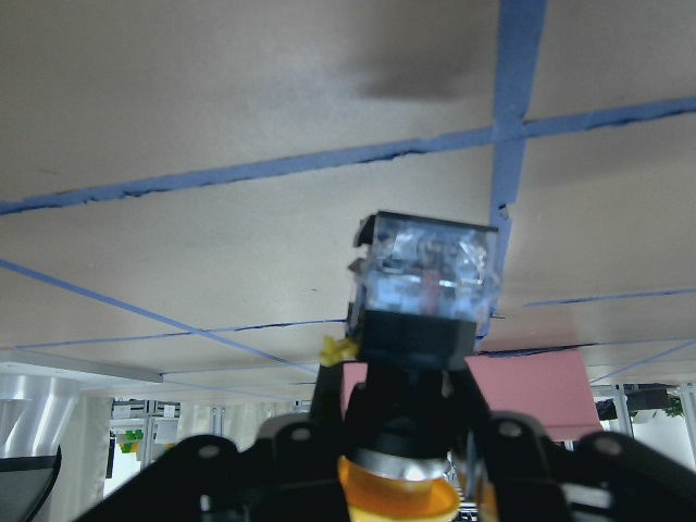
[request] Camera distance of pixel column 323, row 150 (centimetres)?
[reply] about 16.3 cm
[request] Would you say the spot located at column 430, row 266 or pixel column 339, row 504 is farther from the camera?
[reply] the spot located at column 430, row 266
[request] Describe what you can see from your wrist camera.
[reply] A pale surface crossed by strips of blue tape fills most of the view, with a clear plastic item in front of the dark gripper at the bottom. Something orange and a flat pink item are also near the gripper. Metal shelving and a pale curtain-like cloth appear in the background.
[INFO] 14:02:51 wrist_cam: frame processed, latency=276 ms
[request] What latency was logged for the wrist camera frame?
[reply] The logged latency was 276 ms.
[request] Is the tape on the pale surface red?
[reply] No, it's blue.
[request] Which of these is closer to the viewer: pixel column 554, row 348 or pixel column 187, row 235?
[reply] pixel column 187, row 235
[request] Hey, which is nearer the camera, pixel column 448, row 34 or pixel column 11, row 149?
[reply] pixel column 448, row 34
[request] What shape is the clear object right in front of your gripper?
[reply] It is boxy, roughly like a small cube.
